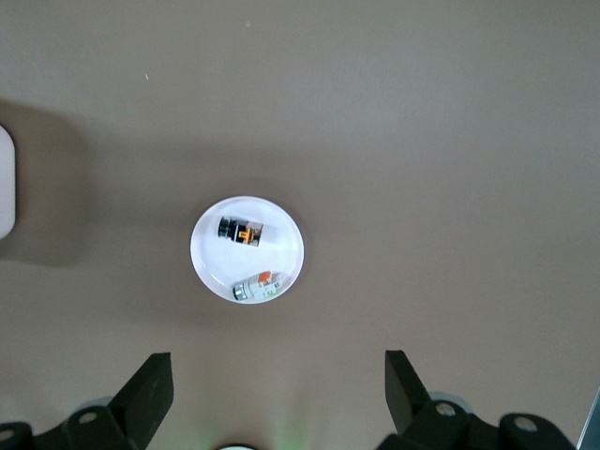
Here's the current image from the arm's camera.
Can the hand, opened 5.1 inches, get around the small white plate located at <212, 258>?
nope
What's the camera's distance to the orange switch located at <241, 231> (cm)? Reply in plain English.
The orange switch located at <241, 231> appears at a camera distance of 56.3 centimeters.
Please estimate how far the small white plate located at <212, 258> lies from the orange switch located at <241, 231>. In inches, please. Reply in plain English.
The small white plate located at <212, 258> and the orange switch located at <241, 231> sit about 3.4 inches from each other.
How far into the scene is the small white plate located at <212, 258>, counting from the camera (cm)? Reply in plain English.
Seen from the camera, the small white plate located at <212, 258> lies at a depth of 60.9 centimeters.
